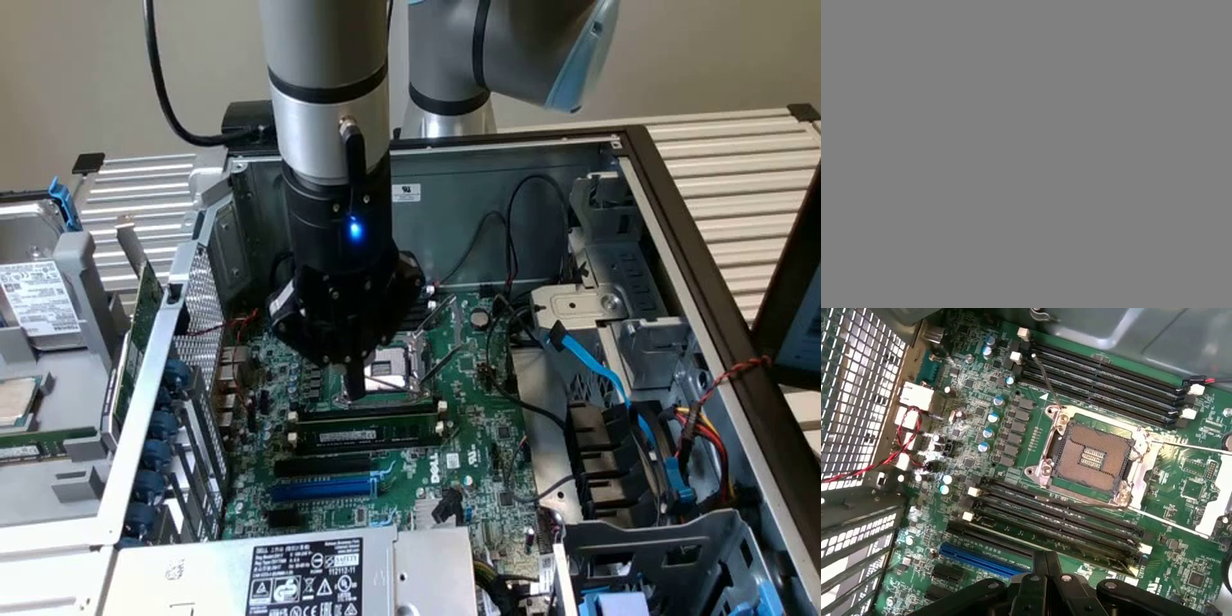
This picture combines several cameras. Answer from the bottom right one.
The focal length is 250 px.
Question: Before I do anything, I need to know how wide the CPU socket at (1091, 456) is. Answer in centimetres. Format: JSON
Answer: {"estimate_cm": 8.6}

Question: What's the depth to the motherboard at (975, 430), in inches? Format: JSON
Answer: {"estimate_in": 8.8}

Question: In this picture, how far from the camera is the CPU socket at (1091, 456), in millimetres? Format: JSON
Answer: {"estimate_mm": 220}

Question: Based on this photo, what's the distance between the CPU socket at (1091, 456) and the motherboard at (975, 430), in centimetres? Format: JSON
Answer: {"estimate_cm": 10.4}

